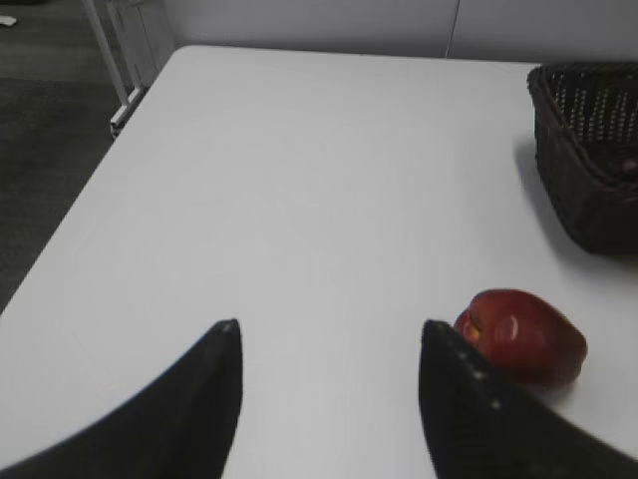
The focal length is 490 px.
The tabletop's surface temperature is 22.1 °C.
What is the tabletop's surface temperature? The tabletop's surface temperature is 22.1 °C.
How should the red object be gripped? Close the fingers gently around its sides so it isn't bruised or rolled away.
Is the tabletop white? Yes, it's white.
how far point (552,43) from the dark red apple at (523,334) 51.4 centimetres
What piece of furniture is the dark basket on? Table
